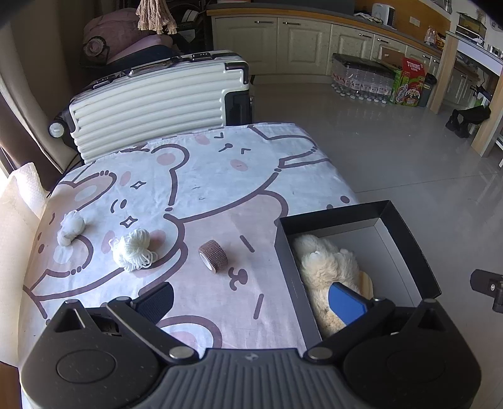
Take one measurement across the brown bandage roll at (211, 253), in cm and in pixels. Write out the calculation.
Actual size ~ 4.2 cm
Edge pixels: (205, 243), (221, 269)
Size in the image = sqrt((221 - 205)**2 + (269 - 243)**2) = 31 px
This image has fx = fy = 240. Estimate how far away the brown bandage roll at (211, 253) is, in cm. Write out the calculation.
Depth = focal length * actual size / size in the image = 240 * 4.2 / 31 = 32.5 cm
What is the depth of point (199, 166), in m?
0.484
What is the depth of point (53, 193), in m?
0.475
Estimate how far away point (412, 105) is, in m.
1.222
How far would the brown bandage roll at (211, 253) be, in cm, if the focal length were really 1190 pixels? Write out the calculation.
Depth = focal length * actual size / size in the image = 1190 * 4.2 / 31 = 161.2 cm
